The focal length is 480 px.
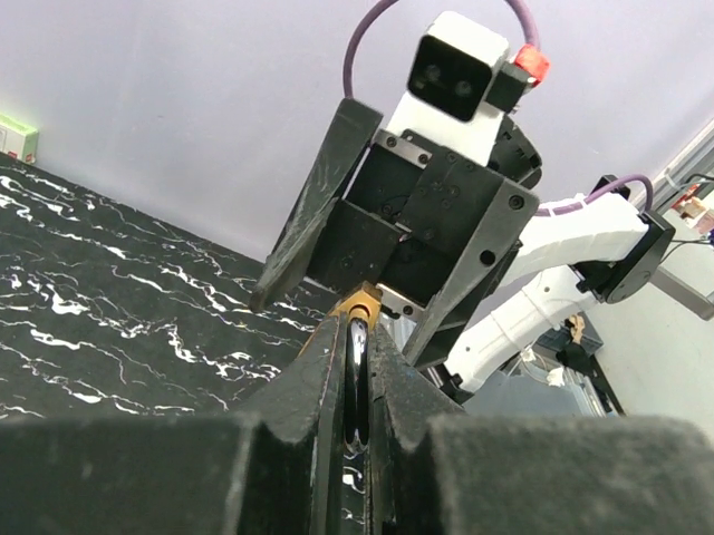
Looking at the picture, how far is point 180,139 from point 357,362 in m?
0.717

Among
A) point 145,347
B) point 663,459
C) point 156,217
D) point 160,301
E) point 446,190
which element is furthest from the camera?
point 156,217

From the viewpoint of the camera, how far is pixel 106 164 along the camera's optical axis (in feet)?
2.527

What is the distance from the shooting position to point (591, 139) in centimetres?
73.9

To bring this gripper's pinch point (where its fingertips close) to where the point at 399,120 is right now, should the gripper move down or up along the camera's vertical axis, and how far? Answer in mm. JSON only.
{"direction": "up", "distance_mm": 102}

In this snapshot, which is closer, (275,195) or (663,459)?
(663,459)

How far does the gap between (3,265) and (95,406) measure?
22.1 cm

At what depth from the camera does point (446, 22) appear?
0.782 ft

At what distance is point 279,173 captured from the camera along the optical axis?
0.775 meters

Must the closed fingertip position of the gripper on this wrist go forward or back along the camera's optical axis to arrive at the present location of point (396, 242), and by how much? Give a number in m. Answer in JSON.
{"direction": "forward", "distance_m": 0.114}

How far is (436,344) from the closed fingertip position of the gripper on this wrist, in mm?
114

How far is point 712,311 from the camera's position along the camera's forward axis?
2.717 ft

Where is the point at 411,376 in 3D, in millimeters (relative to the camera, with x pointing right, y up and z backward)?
(11, -22, -99)

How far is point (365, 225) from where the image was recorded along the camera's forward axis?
0.869 ft

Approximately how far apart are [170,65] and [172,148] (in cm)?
12.5

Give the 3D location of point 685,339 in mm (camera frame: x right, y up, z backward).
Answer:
(1695, -370, -2436)

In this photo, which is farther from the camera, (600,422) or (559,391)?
(559,391)

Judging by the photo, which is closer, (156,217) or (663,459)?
(663,459)

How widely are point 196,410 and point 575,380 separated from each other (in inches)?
33.44

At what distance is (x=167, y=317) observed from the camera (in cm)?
64.9

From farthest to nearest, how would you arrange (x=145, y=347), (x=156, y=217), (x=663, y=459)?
(x=156, y=217) > (x=145, y=347) > (x=663, y=459)

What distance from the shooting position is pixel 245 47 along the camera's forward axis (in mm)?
671

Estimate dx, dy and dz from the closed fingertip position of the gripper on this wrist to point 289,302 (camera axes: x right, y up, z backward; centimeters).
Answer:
(-11.0, -3.8, -64.4)

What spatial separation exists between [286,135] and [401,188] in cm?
51.5

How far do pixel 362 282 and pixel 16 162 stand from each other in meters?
0.697

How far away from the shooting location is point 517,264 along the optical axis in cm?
41.2

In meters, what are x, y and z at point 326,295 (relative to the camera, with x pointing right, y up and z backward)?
(-0.054, -0.050, -0.855)
